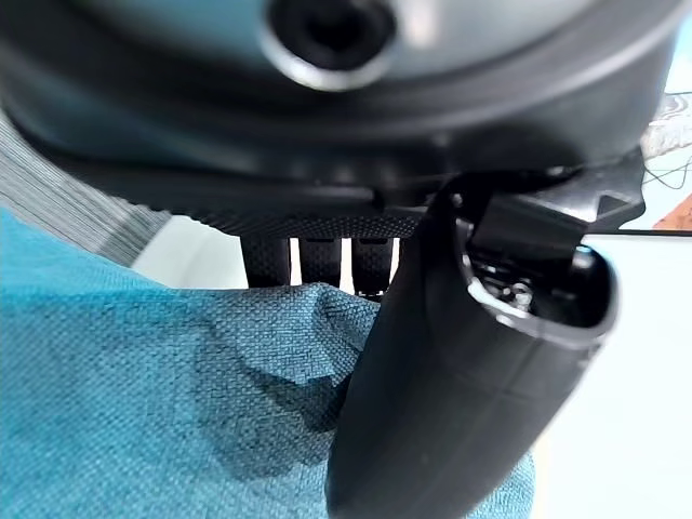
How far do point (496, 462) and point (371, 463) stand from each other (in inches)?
1.11

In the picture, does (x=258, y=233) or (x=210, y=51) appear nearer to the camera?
(x=210, y=51)

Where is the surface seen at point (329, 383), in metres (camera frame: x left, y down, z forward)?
(0.009, 0.031, 0.093)

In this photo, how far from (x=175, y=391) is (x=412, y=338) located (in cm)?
7.1

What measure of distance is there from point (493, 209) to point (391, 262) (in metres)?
0.066

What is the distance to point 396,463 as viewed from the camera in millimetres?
74

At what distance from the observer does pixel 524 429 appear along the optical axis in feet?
0.218

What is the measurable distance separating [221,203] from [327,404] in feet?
0.197

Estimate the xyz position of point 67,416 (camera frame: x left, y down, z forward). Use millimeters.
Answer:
(82, 40, 90)

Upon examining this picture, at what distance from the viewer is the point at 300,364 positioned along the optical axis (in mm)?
93

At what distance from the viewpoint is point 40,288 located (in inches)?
3.62

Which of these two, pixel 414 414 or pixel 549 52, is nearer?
pixel 549 52

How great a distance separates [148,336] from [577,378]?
10.8cm

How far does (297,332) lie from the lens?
9.4cm

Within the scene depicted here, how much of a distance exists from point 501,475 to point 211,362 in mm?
79

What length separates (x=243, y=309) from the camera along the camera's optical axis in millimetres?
95

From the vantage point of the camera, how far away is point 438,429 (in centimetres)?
6.7

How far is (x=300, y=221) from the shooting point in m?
0.079

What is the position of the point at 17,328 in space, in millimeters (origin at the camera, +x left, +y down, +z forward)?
(93, 15, 87)

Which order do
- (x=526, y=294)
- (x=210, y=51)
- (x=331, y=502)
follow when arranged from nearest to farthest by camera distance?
1. (x=210, y=51)
2. (x=526, y=294)
3. (x=331, y=502)

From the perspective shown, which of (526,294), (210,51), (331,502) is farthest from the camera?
(331,502)

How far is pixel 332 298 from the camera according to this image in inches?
3.90
